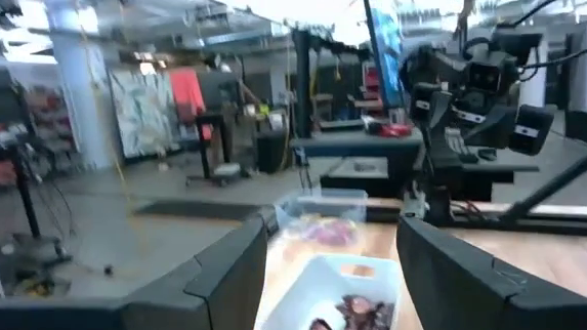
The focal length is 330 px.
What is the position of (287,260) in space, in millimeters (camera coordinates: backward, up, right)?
(-657, -190, -12)

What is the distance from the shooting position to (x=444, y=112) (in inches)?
18.17

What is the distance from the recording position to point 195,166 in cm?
501.4

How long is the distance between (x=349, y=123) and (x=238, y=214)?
2.171 metres

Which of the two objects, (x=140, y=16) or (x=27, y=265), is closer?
(x=27, y=265)

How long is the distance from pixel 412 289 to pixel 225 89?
4.598 m

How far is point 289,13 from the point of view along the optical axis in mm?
5048

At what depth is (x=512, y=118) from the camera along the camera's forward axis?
420 millimetres

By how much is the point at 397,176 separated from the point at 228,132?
3729 millimetres

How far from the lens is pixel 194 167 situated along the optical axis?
502.3 cm

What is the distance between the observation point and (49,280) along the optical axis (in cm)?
238.5

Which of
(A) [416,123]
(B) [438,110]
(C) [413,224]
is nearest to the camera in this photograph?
(C) [413,224]

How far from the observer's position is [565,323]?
0.145ft

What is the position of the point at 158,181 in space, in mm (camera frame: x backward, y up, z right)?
(-4844, -246, -1952)

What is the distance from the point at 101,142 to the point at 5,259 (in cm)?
296.4

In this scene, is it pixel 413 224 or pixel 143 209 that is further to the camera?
pixel 143 209

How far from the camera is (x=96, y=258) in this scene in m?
2.655
